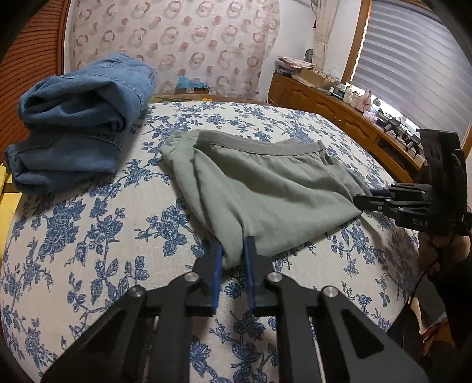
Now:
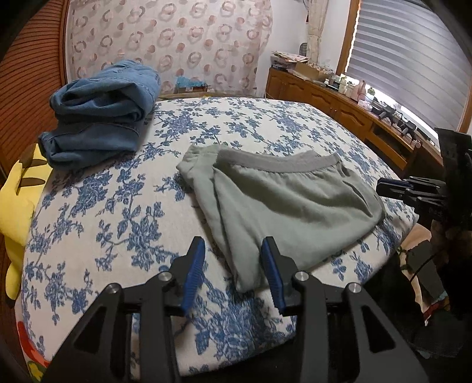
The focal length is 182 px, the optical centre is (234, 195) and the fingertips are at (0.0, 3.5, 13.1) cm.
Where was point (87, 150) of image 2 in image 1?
[57, 171]
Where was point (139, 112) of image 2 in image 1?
[120, 120]
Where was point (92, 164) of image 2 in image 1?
[63, 189]
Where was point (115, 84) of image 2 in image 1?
[89, 82]
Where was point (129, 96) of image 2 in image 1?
[107, 99]
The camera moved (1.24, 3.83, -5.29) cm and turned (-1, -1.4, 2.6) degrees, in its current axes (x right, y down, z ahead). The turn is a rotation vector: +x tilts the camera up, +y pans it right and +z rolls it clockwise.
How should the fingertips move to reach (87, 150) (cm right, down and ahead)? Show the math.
In image 1: (57, 171)
Lens distortion: too large to triangulate
Estimated depth ≈ 16.5 cm
Right of the camera ≈ -18.2 cm
Down from the camera ≈ -5.5 cm
Offset = (right, down, depth) − fingertips = (-18.2, -5.5, 16.5) − (0.0, 3.5, 13.1) = (-18.2, -9.0, 3.4) cm
Would closing now pinch that exact spot? no
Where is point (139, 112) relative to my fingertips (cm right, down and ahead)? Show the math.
In image 1: (120, 120)
Lens distortion: too large to triangulate
Estimated depth ≈ 19.5 cm
Right of the camera ≈ -12.4 cm
Down from the camera ≈ -10.8 cm
Offset = (right, down, depth) − fingertips = (-12.4, -10.8, 19.5) − (0.0, 3.5, 13.1) = (-12.4, -14.3, 6.4) cm
Would closing now pinch that exact spot? no
